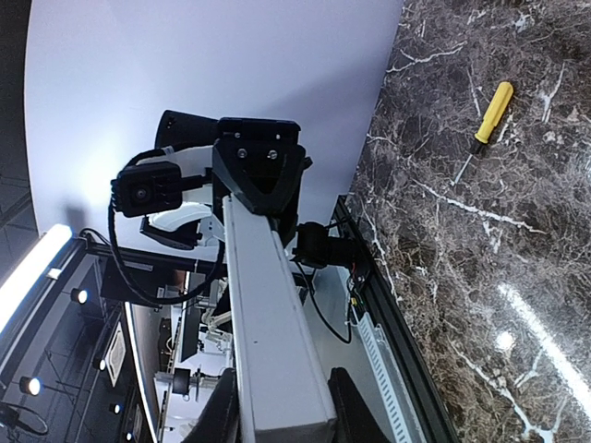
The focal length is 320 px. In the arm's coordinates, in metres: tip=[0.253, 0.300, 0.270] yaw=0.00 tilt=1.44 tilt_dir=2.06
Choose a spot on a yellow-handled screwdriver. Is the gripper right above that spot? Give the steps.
Yellow-handled screwdriver: pixel (503, 94)
Where the gripper would land: right of the picture
Error right in the picture ≈ 0.025 m (measured in the arm's xy plane; from this camera angle, the point appears left of the landing spot)
Error up in the picture ≈ 0.276 m
Picture right, in the arm's axes = (cos(yaw), sin(yaw)) = (cos(0.00), sin(0.00)) = (1.000, 0.000)
Picture up, in the arm's axes = (-sin(yaw), cos(yaw)) = (0.000, 1.000)
Move = error right * picture right + error up * picture up = 0.025 * (1.000, 0.000) + 0.276 * (0.000, 1.000) = (0.025, 0.276) m
New position = tip + move = (0.253, 0.300) + (0.025, 0.276) = (0.278, 0.576) m
Distance to move = sqrt(0.025^2 + 0.276^2) = 0.277 m
Lined up (within 0.02 m)? 0.277 >= 0.02, so no
